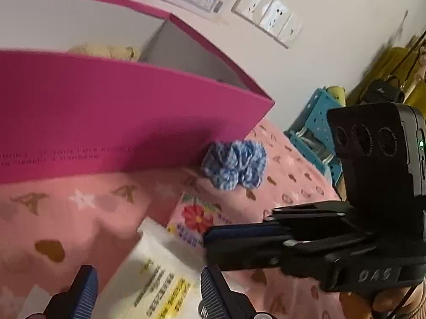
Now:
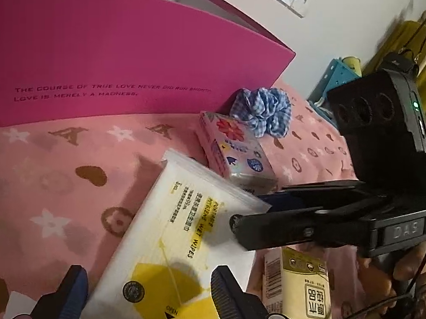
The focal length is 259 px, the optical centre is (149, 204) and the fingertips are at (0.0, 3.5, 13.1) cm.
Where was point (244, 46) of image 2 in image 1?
[217, 100]
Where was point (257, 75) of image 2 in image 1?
[231, 125]
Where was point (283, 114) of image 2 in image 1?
[257, 165]
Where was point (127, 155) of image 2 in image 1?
[87, 225]
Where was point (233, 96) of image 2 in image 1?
[205, 149]
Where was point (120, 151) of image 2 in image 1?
[80, 222]
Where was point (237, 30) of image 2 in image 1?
[212, 86]
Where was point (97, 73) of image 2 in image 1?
[57, 138]
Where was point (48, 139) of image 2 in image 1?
[9, 208]
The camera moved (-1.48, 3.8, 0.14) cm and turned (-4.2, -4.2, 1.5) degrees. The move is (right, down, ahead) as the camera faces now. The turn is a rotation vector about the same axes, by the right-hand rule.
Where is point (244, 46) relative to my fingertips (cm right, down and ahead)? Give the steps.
In image 1: (217, 100)
Lens distortion: too large to triangulate
Depth ≈ 18.8 cm
Right of the camera ≈ 8.5 cm
Down from the camera ≈ -14.1 cm
Offset = (right, down, depth) − fingertips = (8.5, -14.1, 18.8) − (0.0, 3.5, 13.1) = (8.5, -17.6, 5.7) cm
If I closed now, would that point be between the fingertips? no
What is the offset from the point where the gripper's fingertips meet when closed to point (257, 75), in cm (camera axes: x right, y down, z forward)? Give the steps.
In image 1: (231, 125)
Lens distortion: too large to triangulate
Depth ≈ 23.2 cm
Right of the camera ≈ 11.4 cm
Down from the camera ≈ -13.7 cm
Offset = (right, down, depth) − fingertips = (11.4, -13.7, 23.2) − (0.0, 3.5, 13.1) = (11.4, -17.2, 10.1) cm
If I closed now, would that point be between the fingertips? no
